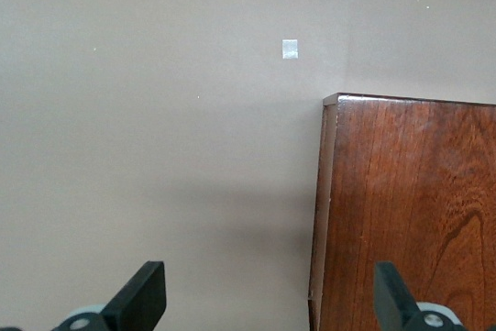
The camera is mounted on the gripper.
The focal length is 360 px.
hand lateral shift for the block: right 6.9in
camera range to the block: 14.7in
